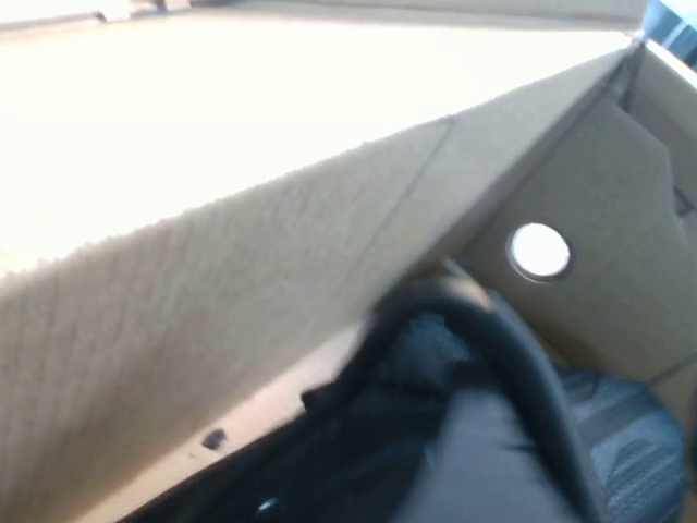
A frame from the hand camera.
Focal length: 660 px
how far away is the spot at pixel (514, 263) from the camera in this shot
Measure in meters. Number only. 0.300
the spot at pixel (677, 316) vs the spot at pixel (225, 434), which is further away spot at pixel (677, 316)
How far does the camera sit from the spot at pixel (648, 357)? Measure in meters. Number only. 0.280
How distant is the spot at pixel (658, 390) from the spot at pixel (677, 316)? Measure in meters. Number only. 0.038
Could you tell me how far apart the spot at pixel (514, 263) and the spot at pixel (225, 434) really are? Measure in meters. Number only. 0.152
